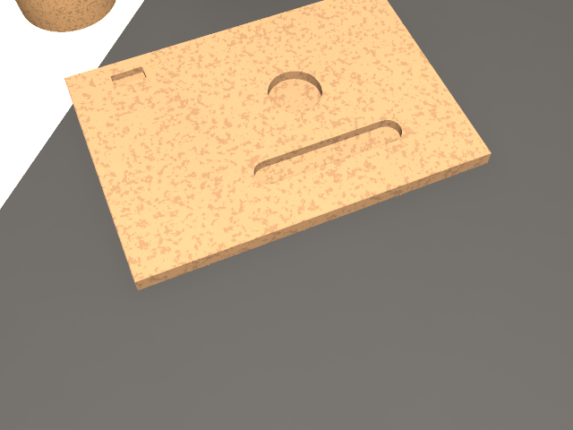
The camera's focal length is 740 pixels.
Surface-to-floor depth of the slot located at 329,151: 0.2 inches
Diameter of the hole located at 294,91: 1.1 inches
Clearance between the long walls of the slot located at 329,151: 0.5 inches
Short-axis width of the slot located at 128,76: 0.3 inches
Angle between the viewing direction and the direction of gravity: 31 degrees
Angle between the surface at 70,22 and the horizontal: 85 degrees
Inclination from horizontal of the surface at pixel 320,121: 0 degrees
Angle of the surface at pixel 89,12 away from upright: 5 degrees
